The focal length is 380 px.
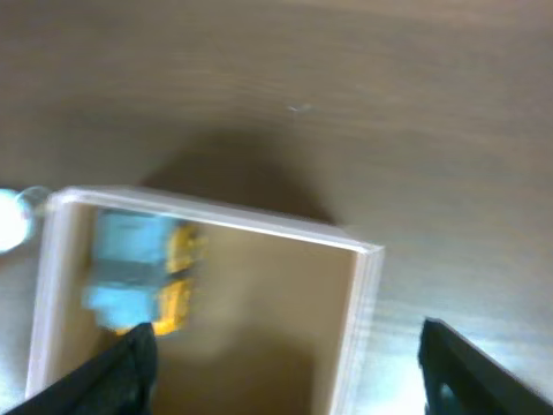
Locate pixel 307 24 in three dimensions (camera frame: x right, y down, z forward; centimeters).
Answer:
(2.5, -15.1, 30.6)

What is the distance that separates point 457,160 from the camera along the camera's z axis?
310 millimetres

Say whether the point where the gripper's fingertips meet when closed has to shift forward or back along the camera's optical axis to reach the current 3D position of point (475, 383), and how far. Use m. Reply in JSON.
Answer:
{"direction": "back", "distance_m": 0.028}

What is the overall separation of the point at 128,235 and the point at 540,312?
34.0 cm

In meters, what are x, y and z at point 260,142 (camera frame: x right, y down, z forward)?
(-0.013, -0.055, 0.313)

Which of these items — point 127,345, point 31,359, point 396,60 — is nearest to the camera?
point 127,345

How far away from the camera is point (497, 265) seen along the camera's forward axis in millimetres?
315

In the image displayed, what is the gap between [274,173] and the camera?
31.4cm

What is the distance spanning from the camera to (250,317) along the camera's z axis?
0.321m

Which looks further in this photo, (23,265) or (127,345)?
(23,265)

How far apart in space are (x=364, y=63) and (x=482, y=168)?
0.432 ft

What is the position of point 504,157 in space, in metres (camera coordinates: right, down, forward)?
(0.190, -0.042, 0.309)

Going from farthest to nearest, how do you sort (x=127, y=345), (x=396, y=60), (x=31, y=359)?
(x=31, y=359) > (x=396, y=60) > (x=127, y=345)

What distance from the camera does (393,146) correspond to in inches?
12.23

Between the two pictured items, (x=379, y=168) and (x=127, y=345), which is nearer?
(x=127, y=345)

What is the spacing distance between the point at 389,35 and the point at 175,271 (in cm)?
25.3

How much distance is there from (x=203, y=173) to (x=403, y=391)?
0.256 metres

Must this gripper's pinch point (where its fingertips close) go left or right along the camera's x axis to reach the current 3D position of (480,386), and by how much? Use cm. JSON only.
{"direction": "right", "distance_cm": 3.6}

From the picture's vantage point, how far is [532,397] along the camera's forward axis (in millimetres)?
60

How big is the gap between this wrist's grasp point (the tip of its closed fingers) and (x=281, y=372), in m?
0.254

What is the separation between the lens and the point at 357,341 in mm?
322

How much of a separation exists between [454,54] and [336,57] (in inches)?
3.81

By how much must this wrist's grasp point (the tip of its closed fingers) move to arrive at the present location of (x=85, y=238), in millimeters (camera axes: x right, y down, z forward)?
(-124, -15, 146)

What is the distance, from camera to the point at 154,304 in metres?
0.254

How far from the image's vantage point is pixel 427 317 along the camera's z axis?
319 millimetres

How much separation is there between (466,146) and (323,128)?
120mm

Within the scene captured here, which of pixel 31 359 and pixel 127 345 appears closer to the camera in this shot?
pixel 127 345
